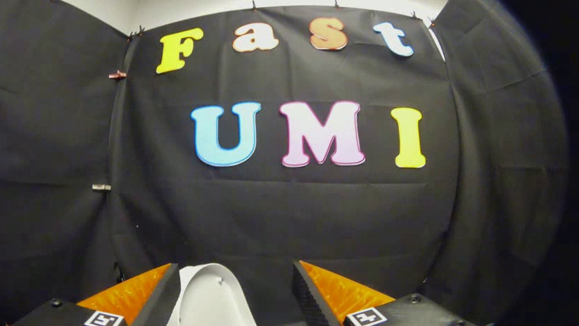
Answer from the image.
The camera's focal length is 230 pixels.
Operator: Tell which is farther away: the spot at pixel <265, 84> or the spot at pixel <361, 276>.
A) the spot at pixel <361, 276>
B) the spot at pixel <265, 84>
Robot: B)
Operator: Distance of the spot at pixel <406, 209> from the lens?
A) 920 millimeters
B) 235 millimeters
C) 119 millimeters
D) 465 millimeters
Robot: A)
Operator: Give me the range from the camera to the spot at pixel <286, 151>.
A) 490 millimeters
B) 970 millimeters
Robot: B)
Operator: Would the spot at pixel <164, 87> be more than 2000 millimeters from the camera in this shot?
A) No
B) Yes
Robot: A)
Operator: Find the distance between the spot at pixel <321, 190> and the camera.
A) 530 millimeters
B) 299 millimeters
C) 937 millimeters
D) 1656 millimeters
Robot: C)
